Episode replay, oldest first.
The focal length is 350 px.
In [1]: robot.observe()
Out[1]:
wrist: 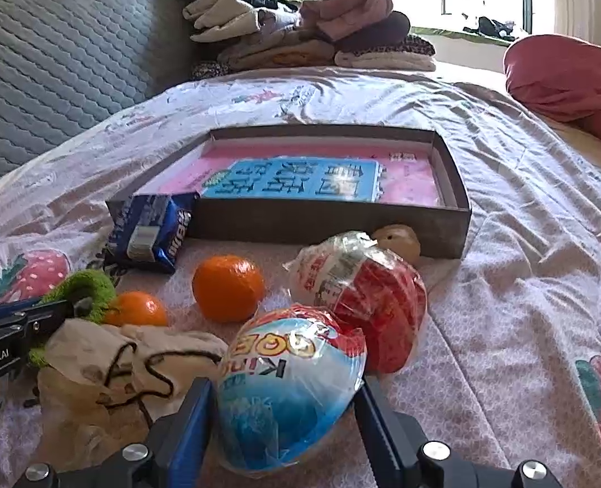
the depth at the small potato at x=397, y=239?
Approximately 20.8cm.
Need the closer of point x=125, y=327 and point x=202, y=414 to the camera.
Point x=202, y=414.
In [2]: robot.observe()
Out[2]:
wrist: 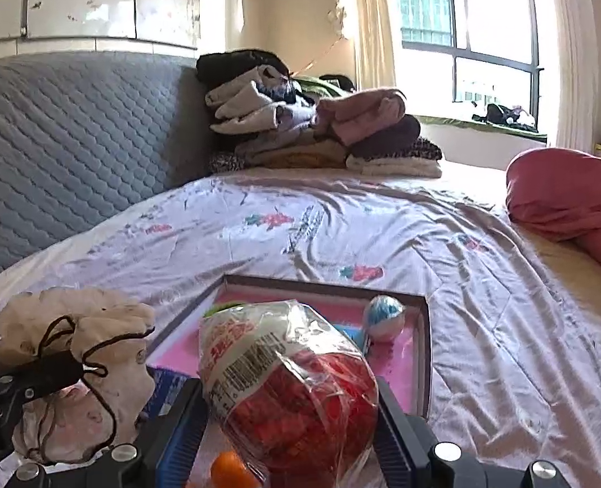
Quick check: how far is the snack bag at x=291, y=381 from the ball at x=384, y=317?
Roughly 29.5cm in a straight line.
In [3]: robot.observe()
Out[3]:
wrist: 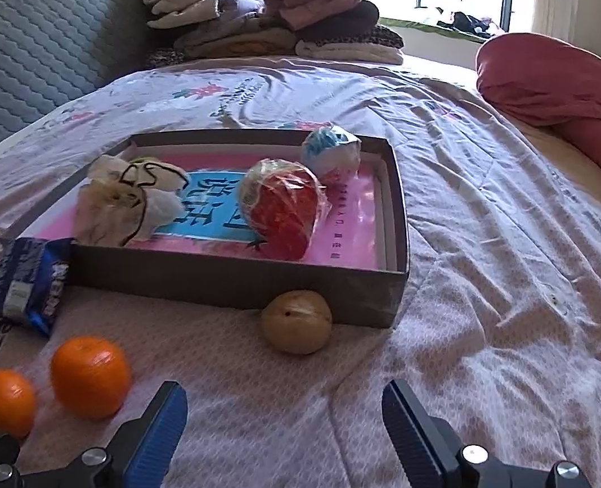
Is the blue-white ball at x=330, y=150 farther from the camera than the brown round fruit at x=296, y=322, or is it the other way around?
The more distant is the blue-white ball.
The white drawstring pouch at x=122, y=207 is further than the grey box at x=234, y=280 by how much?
About 4.9cm further away.
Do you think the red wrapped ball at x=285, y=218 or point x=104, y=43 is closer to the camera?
Pretty sure it's the red wrapped ball at x=285, y=218.
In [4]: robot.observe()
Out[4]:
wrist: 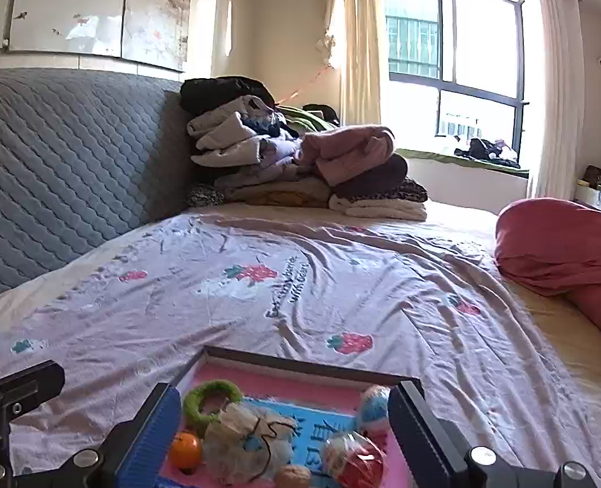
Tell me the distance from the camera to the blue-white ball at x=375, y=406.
32.2cm from the camera.
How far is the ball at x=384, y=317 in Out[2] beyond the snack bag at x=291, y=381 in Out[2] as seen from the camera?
Looks like 27.6cm.
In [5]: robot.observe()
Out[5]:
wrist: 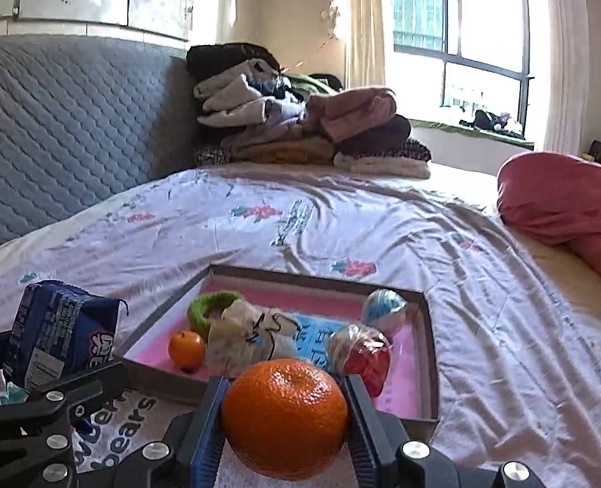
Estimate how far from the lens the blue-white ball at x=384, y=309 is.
Roughly 34.5cm.
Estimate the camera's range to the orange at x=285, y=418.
It's about 8.5cm away.
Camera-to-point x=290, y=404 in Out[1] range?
Approximately 8.4cm.
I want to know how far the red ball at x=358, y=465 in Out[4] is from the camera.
25.6cm, roughly.
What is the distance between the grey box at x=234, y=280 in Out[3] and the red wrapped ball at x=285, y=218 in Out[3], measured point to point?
4.8cm
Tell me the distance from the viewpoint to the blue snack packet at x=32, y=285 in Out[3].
About 16.1cm from the camera.
